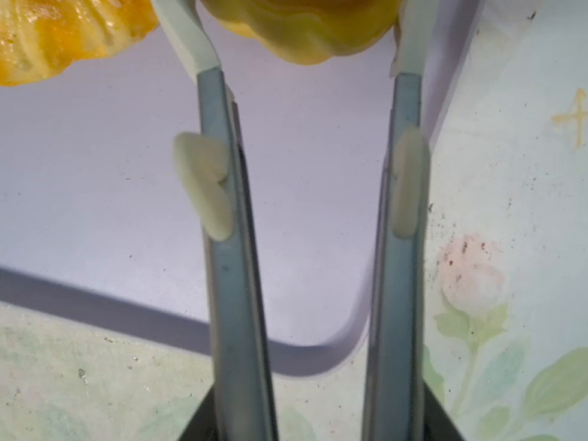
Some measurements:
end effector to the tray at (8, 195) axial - 10.7 centimetres.
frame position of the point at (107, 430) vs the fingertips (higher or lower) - Lower.
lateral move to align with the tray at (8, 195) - Left by 14.3 centimetres.
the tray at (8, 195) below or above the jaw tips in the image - Above.
